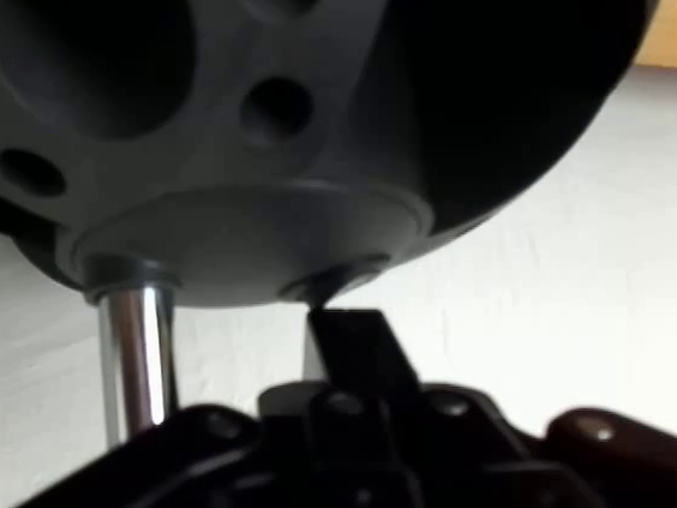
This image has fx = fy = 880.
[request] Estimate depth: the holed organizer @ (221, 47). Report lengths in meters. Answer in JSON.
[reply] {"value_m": 0.117}
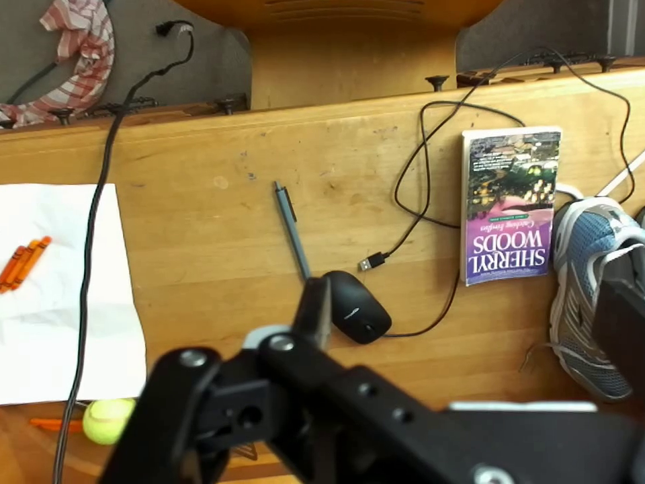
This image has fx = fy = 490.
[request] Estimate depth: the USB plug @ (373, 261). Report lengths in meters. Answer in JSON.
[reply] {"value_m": 0.583}
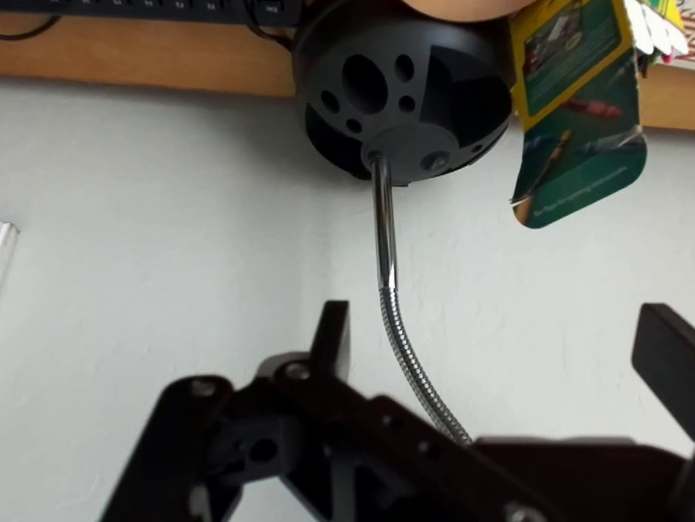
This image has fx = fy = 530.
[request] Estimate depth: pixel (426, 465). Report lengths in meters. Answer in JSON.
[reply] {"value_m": 0.080}
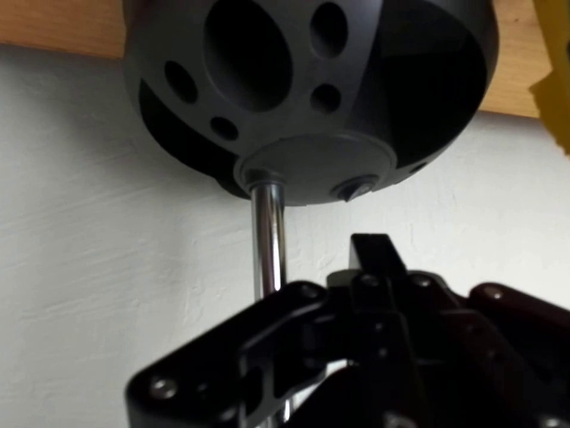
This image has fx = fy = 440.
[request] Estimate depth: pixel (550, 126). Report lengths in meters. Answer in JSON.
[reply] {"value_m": 0.131}
